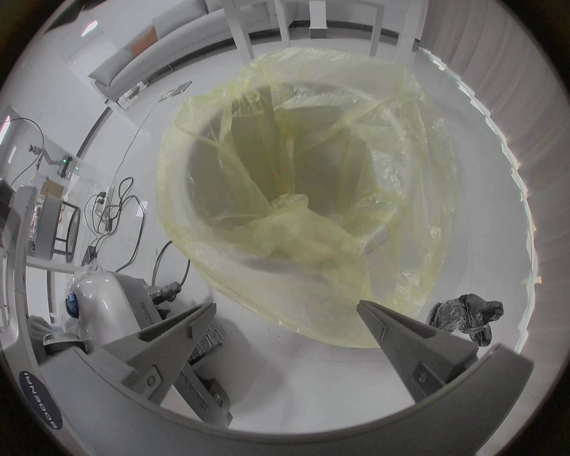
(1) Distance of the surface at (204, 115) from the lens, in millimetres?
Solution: The surface at (204, 115) has a depth from the camera of 137 millimetres.
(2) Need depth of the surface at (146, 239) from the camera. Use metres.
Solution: The range from the camera to the surface at (146, 239) is 0.41 metres.
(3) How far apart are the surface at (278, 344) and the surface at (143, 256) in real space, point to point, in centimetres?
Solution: In the real scene, the surface at (278, 344) and the surface at (143, 256) are separated by 50 centimetres, point to point.
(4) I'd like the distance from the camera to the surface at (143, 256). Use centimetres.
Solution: Measured from the camera, the surface at (143, 256) is 40 centimetres away.
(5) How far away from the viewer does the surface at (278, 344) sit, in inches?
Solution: Seen from the camera, the surface at (278, 344) lies at a depth of 11 inches.
